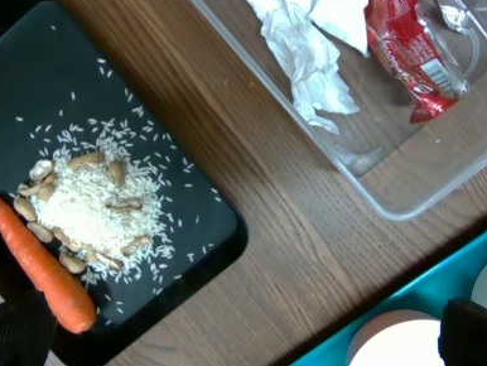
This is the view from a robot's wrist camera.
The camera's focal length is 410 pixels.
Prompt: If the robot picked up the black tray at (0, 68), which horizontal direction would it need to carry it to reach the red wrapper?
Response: right

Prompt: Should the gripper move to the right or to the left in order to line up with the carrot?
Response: left

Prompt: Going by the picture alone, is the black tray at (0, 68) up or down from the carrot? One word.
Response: up

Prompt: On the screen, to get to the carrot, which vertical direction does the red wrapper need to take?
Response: down

